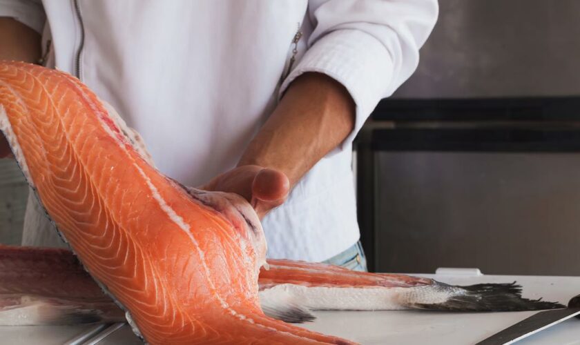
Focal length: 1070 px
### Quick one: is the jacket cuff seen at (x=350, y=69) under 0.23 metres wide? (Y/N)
Y

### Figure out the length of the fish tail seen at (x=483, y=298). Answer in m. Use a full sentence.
The longest visible dimension of the fish tail seen at (x=483, y=298) is 0.22 metres.

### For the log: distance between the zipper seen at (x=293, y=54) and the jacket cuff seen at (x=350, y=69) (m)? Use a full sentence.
The Euclidean distance from the zipper seen at (x=293, y=54) to the jacket cuff seen at (x=350, y=69) measures 0.16 metres.

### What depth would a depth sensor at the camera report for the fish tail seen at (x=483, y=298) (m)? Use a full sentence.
The camera is separated from the fish tail seen at (x=483, y=298) by 1.51 metres.

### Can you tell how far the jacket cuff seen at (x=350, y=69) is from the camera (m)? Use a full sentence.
Measured from the camera, the jacket cuff seen at (x=350, y=69) is 1.66 metres away.

